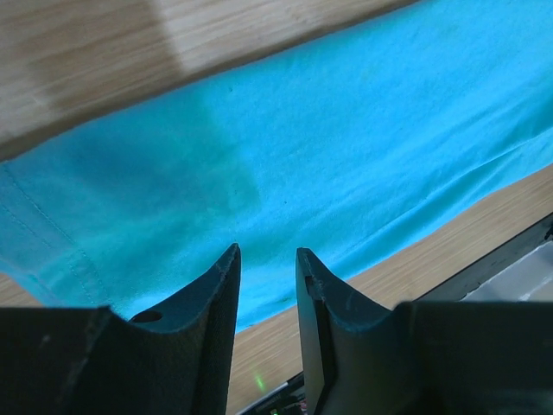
### What depth does the camera see point 352,239 at, in inches? A rough figure will do.
about 9 in

### Distance between point 219,355 and the cloth near 346,130 please
Use inches. A rough figure will do.
about 5 in

### Hey, which is nearer the camera, the cloth near 346,130 or point 507,105?
the cloth near 346,130

### How far is point 219,355 from me, looking through this camera, in inches? A rough figure will do.
about 3 in

### Estimate depth: point 363,35. Use inches. A rough figure will do.
about 5 in

### distance from camera to point 187,162, in inches? A rough figure will do.
about 5 in

### Of point 67,276 and point 410,142, which one is farther from the camera?
point 410,142

### how far away is point 410,142 from point 352,239
Use inches. A rough figure will do.
about 3 in

